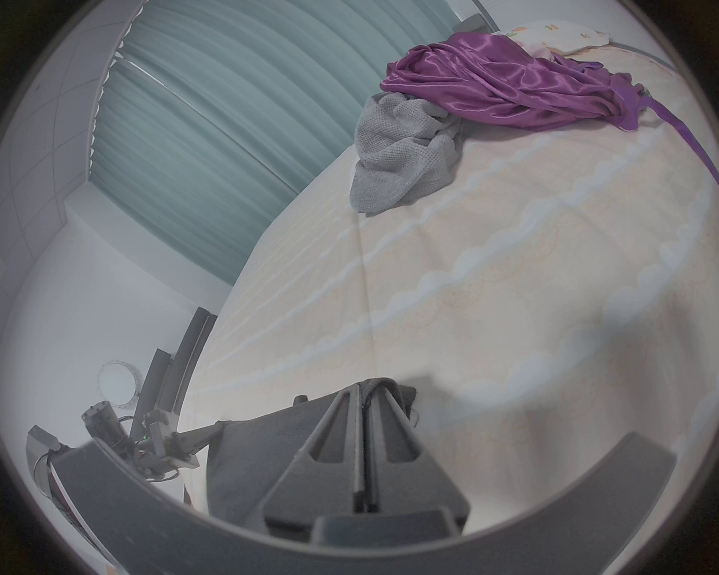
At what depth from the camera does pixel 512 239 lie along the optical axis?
102mm

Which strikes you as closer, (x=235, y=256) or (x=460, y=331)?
(x=460, y=331)

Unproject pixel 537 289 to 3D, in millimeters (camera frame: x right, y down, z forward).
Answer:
(94, 1, 80)

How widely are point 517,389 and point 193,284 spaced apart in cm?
273.5

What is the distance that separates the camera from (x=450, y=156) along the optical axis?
17.1 cm

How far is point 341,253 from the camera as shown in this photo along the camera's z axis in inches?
9.78

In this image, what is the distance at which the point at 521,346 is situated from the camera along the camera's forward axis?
0.074 metres

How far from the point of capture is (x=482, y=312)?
3.82 inches

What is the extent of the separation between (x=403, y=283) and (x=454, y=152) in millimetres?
167

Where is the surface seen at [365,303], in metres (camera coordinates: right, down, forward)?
(0.005, 0.013, 0.168)

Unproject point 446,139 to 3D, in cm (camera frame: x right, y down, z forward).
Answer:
(9.4, -16.0, 16.7)

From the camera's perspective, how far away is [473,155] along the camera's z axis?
17.0 cm

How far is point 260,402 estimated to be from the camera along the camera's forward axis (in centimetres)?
20.0

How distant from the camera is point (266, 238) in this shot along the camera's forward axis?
1.021 m

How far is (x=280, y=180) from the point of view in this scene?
136.1cm

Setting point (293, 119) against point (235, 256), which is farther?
point (235, 256)

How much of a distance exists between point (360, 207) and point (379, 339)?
0.183 metres

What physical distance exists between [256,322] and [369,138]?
0.363 metres

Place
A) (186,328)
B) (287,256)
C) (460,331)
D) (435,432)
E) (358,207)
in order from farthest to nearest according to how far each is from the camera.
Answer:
(186,328) → (287,256) → (358,207) → (460,331) → (435,432)

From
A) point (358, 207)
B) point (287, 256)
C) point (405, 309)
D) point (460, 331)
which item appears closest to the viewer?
point (460, 331)

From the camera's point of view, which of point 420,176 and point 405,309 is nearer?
point 405,309

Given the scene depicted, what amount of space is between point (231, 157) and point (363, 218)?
164.7cm

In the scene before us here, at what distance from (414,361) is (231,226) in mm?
2127
